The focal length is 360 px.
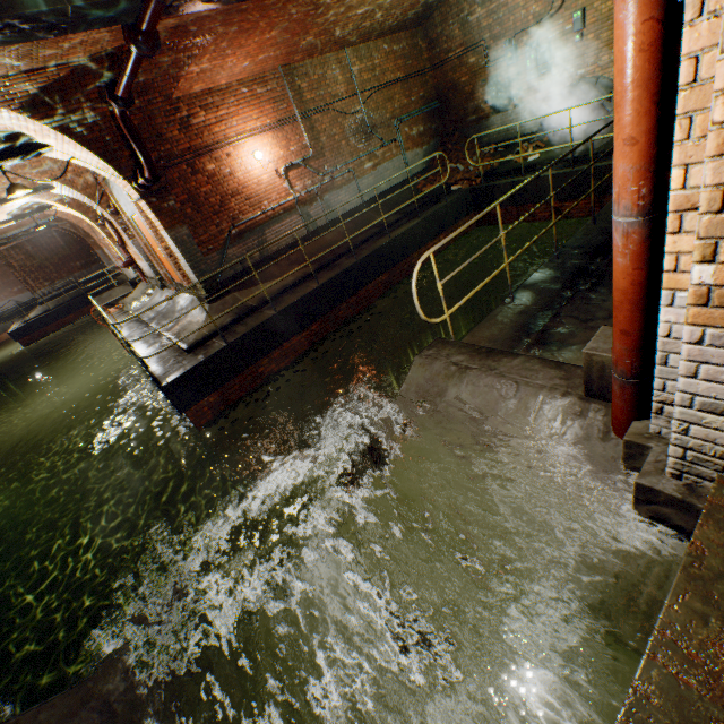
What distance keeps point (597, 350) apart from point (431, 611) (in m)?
2.13

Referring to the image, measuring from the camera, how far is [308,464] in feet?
30.9

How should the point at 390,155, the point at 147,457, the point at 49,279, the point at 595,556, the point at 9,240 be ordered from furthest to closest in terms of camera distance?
1. the point at 49,279
2. the point at 9,240
3. the point at 147,457
4. the point at 390,155
5. the point at 595,556

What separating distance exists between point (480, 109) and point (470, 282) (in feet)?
18.0

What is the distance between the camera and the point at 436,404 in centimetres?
365

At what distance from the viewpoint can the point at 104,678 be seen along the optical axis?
2605 mm

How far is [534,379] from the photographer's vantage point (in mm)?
3160

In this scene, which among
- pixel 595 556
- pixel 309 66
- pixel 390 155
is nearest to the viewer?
pixel 595 556

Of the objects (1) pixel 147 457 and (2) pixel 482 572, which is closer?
(2) pixel 482 572

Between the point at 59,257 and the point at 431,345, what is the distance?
32177 millimetres

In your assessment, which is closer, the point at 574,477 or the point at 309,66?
the point at 574,477

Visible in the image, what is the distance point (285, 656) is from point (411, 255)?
9300 millimetres

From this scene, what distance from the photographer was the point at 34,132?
6.31 meters

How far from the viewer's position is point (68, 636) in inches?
366

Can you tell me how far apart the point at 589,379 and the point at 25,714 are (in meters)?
4.51

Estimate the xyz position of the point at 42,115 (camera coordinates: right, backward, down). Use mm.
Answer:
(-5104, -5781, -3929)

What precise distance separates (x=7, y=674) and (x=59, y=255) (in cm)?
2625

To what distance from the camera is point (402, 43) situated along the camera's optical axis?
11.1m

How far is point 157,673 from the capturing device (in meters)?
2.57

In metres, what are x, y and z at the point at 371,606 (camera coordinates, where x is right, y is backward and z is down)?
(0.07, -2.66, 1.80)

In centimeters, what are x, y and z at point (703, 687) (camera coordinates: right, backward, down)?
(121, -128, 115)

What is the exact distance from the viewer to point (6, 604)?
36.1 ft
